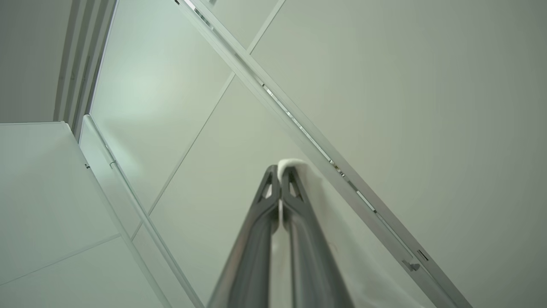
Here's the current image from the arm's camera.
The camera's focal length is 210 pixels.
Depth estimate for point (197, 136), please.
A) 137 centimetres B) 75 centimetres

B)

Depth estimate for point (228, 132), please.
A) 69 centimetres B) 146 centimetres

A)

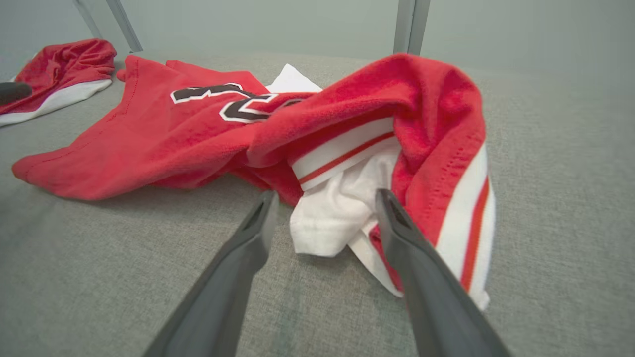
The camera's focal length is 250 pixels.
Depth estimate for point (71, 233), please.
A) 20 centimetres B) 31 centimetres

A)

Depth estimate for point (237, 17), please.
A) 49 centimetres B) 69 centimetres

B)

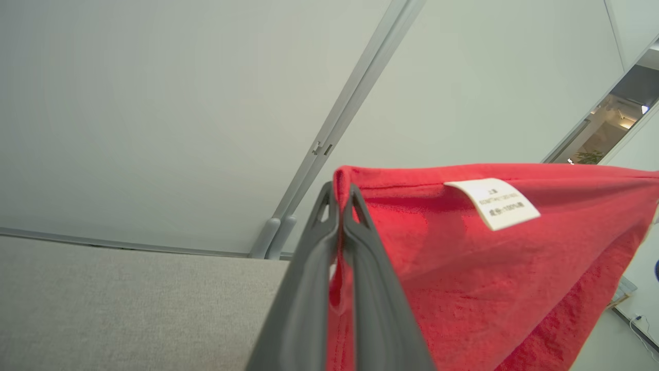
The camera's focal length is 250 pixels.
Depth estimate for point (559, 41), please.
A) 140 centimetres B) 69 centimetres

B)

Depth estimate for point (116, 303), please.
A) 47 centimetres B) 23 centimetres

B)

